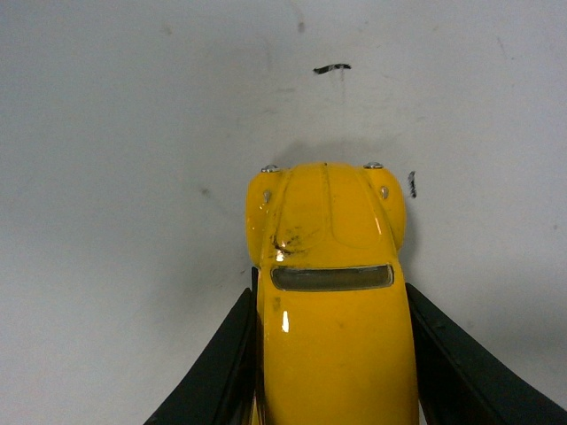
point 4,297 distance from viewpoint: 11.4cm
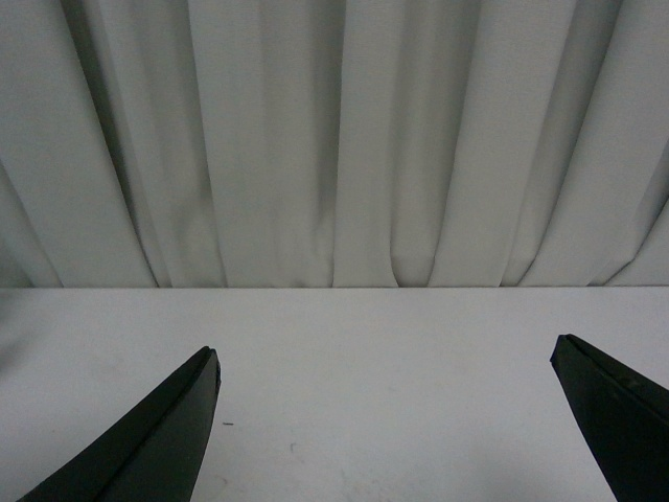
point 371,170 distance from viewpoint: 44.5cm
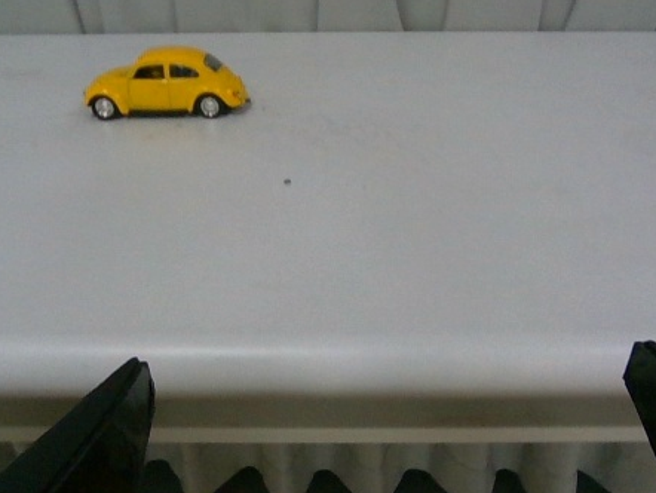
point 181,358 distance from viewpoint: 25.2cm
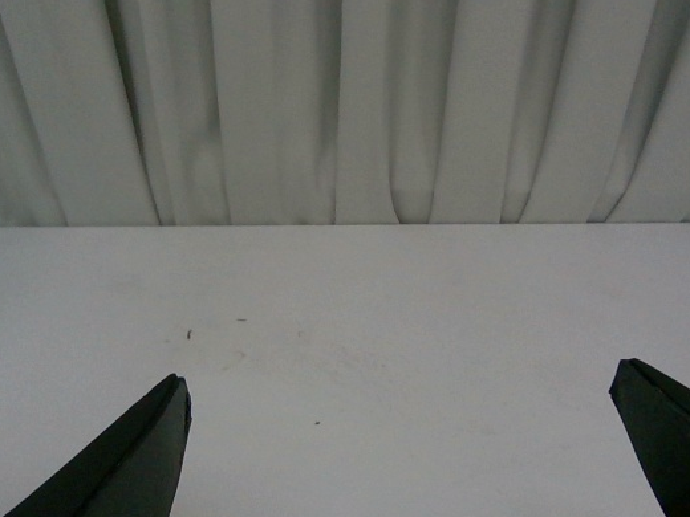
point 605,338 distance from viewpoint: 51.4cm
